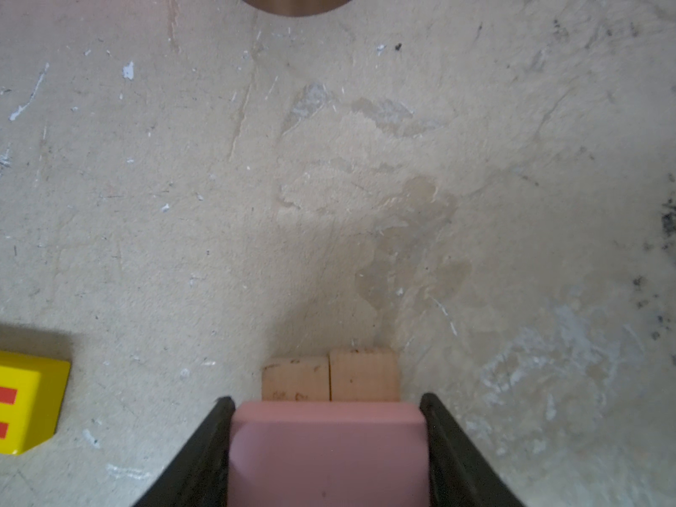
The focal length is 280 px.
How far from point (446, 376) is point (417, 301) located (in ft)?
0.098

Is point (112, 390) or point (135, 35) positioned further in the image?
point (135, 35)

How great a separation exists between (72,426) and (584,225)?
0.747 feet

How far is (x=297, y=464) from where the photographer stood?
0.260 feet

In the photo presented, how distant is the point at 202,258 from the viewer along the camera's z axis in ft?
0.394

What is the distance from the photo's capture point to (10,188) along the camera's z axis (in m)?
0.120

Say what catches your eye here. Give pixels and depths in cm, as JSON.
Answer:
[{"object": "pink brick", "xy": [327, 452], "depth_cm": 8.0}]

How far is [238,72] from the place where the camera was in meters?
0.132

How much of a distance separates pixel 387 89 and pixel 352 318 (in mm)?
99

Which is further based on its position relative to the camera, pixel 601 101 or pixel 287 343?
pixel 601 101

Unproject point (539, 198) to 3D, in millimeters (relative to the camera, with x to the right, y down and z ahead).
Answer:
(88, -23, 130)

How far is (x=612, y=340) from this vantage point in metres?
0.124

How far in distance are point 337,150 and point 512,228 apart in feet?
0.271

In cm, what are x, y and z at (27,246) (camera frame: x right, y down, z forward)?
(-13.6, -0.3, 11.7)

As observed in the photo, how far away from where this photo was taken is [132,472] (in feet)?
0.356

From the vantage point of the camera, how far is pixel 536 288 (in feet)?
0.411

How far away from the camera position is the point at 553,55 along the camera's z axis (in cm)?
14.0
